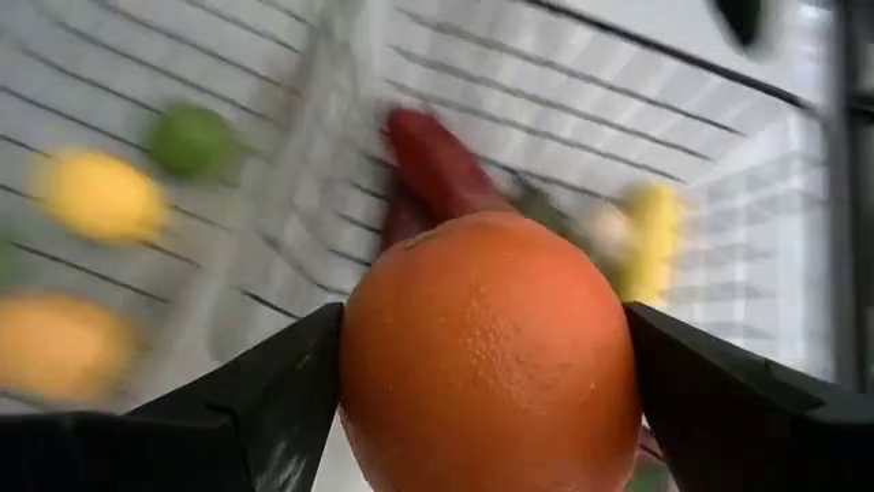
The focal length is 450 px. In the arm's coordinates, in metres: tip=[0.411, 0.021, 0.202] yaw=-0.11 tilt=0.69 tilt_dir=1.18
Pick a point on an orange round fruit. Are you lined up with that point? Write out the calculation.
Orange round fruit: at (489, 358)
Spot straight below the gripper: (485, 324)
Gap right in the image ≈ -0.010 m
Gap up in the image ≈ -0.010 m
Image right, in the arm's axes = (cos(yaw), sin(yaw)) = (cos(-0.11), sin(-0.11)) = (0.994, -0.110)
Image up, in the arm's axes = (-sin(yaw), cos(yaw)) = (0.110, 0.994)
Move = gap right · image right + gap up · image up = -0.010 · (0.994, -0.110) + (-0.010) · (0.110, 0.994) = (-0.011, -0.009) m
New position = tip + move = (0.411, 0.021) + (-0.011, -0.009) = (0.400, 0.012) m
Distance to move = √((-0.011)² + (-0.009)²) = 0.014 m
Lined up (within 0.02 m)? 0.014 < 0.02, so yes
